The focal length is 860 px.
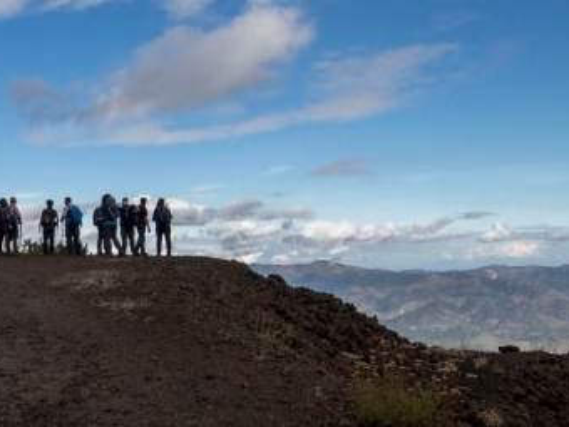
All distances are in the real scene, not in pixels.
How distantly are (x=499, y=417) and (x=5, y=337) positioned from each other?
21.9ft

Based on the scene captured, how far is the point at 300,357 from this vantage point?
12.1m

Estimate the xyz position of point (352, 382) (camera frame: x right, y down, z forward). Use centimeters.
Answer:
(90, 226, 1162)

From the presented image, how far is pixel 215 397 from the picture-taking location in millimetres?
9827

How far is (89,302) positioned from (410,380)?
5389 millimetres

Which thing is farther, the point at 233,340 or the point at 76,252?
the point at 76,252

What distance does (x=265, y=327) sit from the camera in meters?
13.4

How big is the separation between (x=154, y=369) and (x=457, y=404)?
158 inches

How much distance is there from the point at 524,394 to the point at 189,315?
5140 mm

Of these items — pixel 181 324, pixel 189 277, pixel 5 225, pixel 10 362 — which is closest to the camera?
pixel 10 362

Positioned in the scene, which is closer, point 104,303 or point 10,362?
point 10,362

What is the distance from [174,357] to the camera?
36.9 feet

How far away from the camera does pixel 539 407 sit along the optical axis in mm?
12870

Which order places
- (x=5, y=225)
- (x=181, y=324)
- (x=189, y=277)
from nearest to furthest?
1. (x=181, y=324)
2. (x=189, y=277)
3. (x=5, y=225)

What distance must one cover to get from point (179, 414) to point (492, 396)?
219 inches

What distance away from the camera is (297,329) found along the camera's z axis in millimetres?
14309

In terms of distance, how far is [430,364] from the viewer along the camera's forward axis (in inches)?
560

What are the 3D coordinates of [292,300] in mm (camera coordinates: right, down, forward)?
(134, 1640, 16271)

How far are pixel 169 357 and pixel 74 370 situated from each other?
1.33m

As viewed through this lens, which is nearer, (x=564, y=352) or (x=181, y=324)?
(x=181, y=324)

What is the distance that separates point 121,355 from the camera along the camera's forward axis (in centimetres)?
1120

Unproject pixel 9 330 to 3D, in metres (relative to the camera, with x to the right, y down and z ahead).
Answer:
(-3.97, 1.69, 12.13)

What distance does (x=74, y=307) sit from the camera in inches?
543
